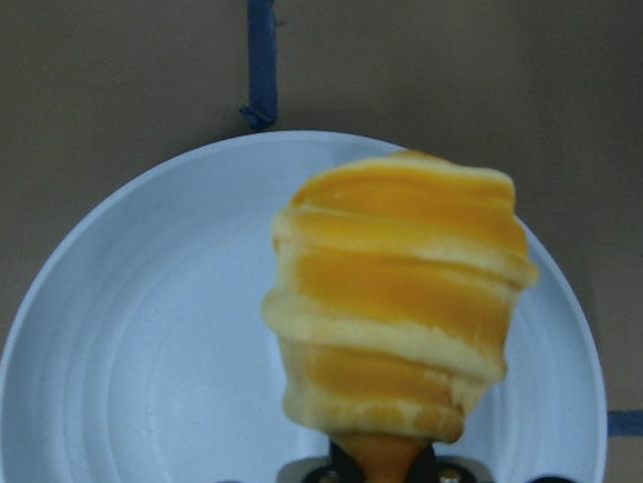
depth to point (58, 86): 19.7 cm
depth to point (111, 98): 19.7 cm
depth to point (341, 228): 12.6 cm
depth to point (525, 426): 20.0 cm
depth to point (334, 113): 19.7 cm
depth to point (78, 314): 18.9 cm
